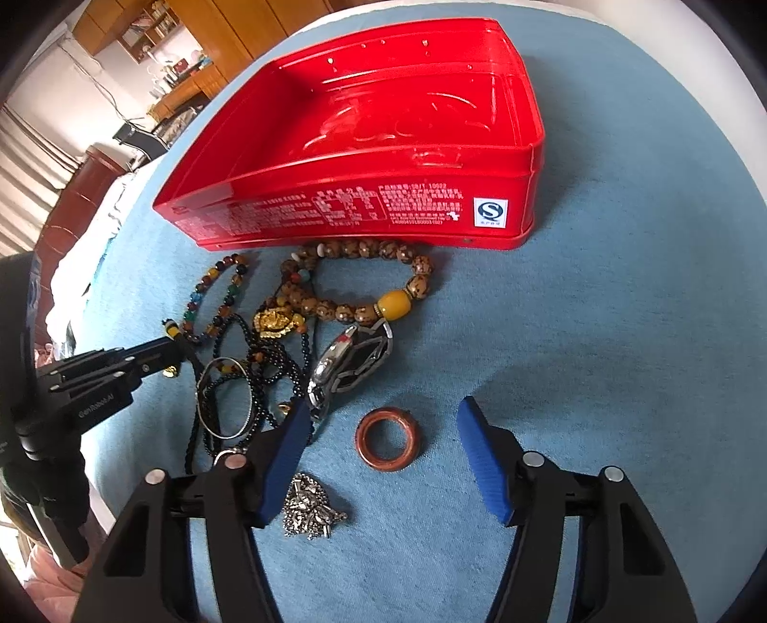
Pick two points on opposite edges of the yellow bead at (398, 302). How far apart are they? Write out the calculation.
Actual size ~ 1.5 cm
Edges: (380, 311), (409, 298)
Apparent size = sqrt((409 - 380)**2 + (311 - 298)**2) = 32 px
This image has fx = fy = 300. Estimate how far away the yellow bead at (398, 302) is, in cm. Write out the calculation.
Depth = focal length * actual size / apparent size = 300 * 1.5 / 32 = 14.1 cm
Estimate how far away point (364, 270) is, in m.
0.160
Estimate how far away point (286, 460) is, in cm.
8.1
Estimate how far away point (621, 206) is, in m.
0.128
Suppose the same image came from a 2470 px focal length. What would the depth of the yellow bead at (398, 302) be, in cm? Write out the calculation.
Depth = focal length * actual size / apparent size = 2470 * 1.5 / 32 = 115.8 cm
